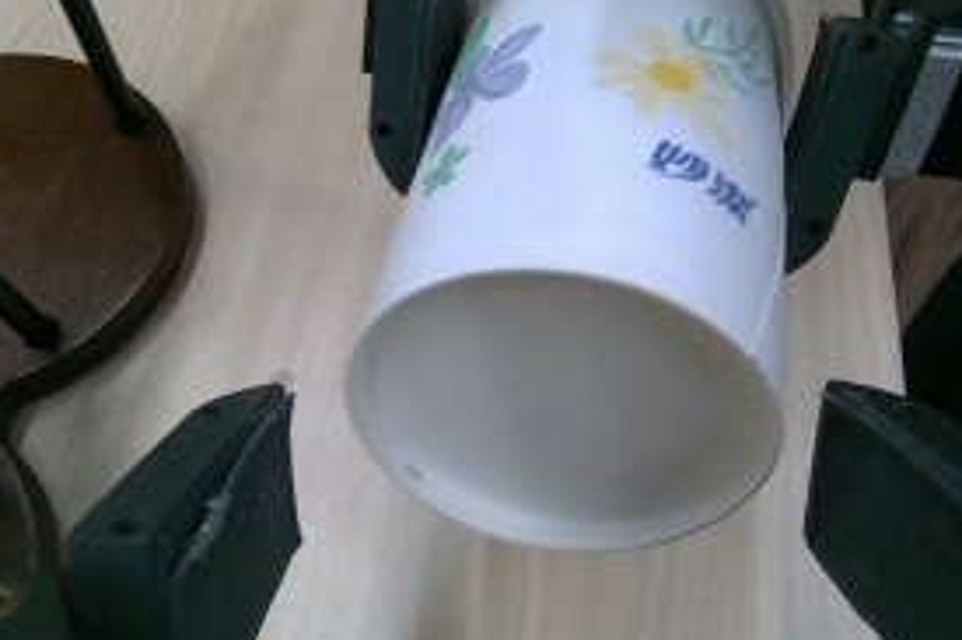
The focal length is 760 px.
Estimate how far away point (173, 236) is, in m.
0.19
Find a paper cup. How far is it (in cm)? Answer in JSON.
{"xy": [564, 379], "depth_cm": 9.2}
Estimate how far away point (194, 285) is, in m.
0.19
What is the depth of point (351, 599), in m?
0.16
